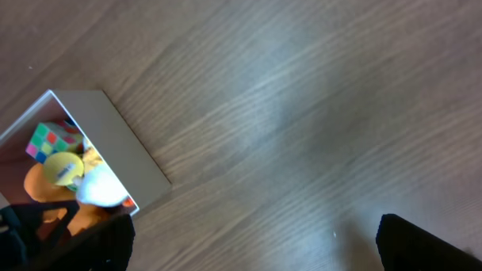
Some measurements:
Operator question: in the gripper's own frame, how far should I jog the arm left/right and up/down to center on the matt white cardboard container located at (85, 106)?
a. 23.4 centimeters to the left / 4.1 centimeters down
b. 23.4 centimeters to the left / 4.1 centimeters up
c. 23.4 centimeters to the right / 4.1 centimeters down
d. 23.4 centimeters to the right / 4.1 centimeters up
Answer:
a.
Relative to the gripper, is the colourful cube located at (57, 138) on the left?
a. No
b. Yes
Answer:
b.
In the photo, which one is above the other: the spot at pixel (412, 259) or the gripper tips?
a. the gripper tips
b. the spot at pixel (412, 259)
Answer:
a.
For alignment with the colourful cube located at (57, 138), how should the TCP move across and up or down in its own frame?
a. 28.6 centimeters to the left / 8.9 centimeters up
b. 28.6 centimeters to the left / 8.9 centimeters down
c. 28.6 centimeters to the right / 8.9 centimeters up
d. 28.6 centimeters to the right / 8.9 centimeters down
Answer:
b.
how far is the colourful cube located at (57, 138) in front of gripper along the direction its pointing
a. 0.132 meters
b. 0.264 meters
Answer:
b.
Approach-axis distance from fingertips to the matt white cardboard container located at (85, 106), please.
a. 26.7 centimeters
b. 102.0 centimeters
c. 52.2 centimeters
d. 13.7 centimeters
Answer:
a.
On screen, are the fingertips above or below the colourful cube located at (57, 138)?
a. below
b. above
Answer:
a.
